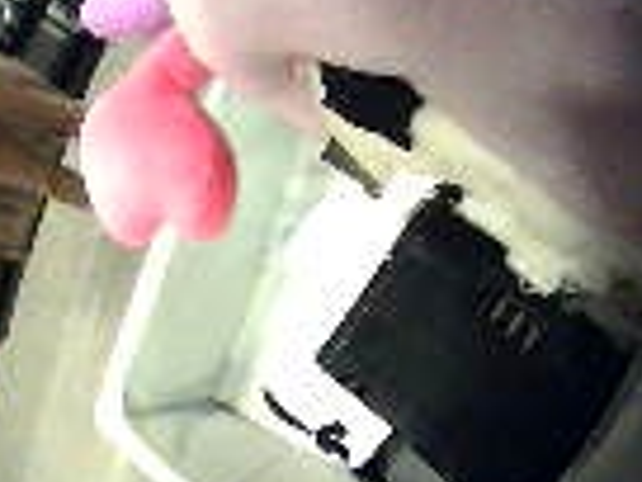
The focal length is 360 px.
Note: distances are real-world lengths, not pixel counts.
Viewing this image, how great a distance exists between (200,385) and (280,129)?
0.264 m

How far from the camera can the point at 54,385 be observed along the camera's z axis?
1.354 metres

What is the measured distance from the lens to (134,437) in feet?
0.702

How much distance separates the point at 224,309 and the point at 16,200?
2.020 meters

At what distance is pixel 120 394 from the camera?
0.224m

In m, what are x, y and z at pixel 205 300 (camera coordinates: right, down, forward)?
(-0.099, 0.050, 0.299)

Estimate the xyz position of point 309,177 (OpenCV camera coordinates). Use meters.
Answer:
(-0.010, -0.065, 0.383)

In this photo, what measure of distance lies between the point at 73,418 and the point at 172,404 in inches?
62.23

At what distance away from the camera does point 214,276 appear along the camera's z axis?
0.305m

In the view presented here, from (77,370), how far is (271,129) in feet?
5.382

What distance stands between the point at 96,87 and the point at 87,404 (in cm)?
188.5

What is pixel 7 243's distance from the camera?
4.919 feet

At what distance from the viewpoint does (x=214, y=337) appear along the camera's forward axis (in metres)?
0.324

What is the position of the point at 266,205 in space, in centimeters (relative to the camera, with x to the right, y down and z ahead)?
(-5.1, -3.5, 35.9)

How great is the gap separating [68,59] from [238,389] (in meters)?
2.511

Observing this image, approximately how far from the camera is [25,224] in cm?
161.2

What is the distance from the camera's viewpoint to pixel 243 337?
1.183 ft

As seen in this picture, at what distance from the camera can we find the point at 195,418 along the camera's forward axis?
282 millimetres
